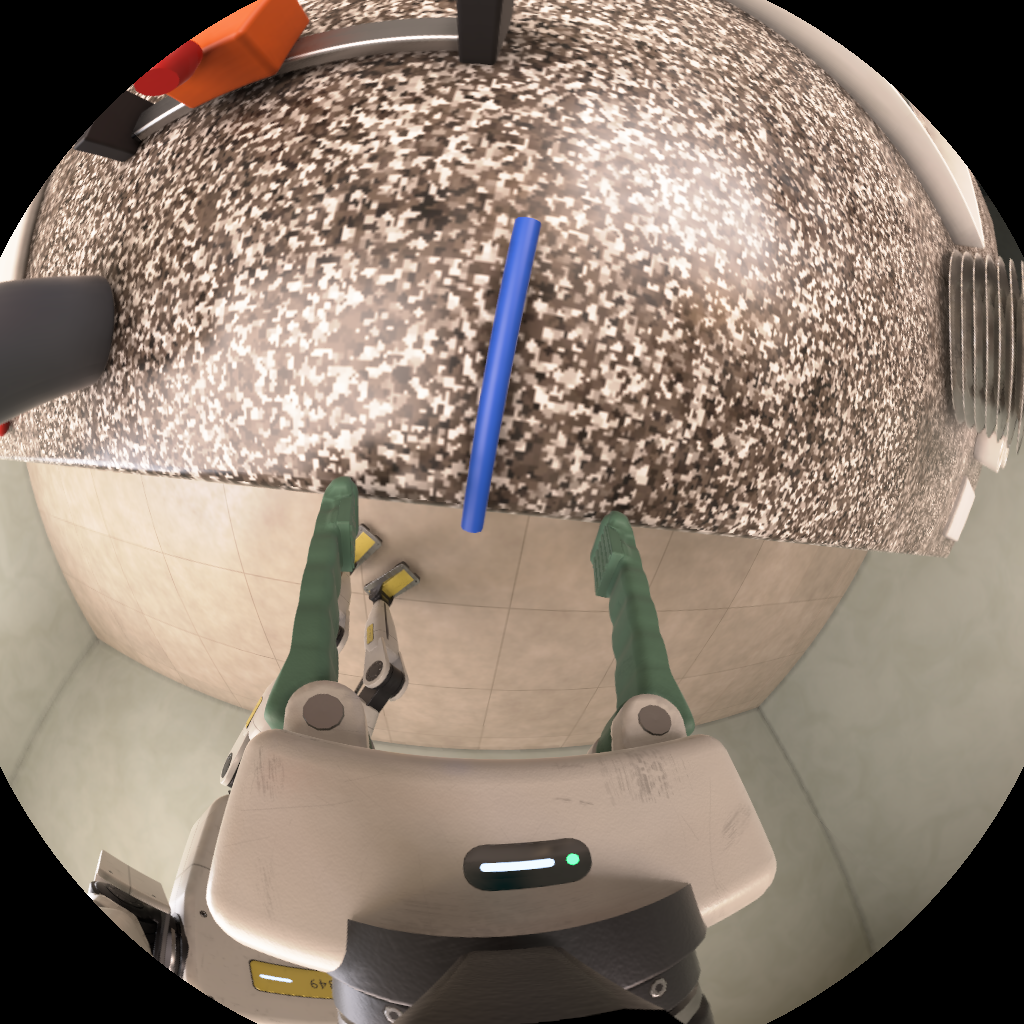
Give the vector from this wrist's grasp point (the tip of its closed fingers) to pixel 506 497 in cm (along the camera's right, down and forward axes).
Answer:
(1.3, -1.2, 0.6)

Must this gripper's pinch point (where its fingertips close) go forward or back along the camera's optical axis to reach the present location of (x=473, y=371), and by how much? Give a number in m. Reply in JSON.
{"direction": "back", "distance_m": 0.025}

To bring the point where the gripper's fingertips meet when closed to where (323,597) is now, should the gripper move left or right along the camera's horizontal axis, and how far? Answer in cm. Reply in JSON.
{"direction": "left", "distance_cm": 4.0}

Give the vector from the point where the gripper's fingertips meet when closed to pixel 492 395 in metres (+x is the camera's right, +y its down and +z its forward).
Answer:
(0.008, -0.056, -0.029)

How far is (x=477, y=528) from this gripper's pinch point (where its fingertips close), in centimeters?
0.4

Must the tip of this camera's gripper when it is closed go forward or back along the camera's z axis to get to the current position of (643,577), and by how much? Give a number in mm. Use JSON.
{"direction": "back", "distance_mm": 43}

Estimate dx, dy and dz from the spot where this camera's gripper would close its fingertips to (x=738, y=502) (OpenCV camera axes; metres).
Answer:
(0.170, -0.011, 0.023)

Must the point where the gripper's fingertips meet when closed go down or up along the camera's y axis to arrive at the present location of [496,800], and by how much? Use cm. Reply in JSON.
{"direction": "down", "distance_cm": 4.1}

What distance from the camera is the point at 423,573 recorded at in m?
1.260

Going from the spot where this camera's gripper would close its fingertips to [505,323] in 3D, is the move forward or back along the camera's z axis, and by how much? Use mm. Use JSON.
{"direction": "back", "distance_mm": 44}

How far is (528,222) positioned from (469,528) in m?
0.150

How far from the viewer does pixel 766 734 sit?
209.1 centimetres

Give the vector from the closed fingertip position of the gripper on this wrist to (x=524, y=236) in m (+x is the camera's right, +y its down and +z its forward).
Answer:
(0.022, -0.122, -0.062)

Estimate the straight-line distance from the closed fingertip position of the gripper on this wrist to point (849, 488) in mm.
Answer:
328

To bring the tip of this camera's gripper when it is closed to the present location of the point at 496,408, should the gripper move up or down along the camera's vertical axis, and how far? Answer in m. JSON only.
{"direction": "up", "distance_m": 0.051}

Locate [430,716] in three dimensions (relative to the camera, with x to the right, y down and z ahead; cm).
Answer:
(-47.6, 119.4, 173.2)

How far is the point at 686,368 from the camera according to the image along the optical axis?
0.157 meters

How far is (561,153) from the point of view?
0.101 meters
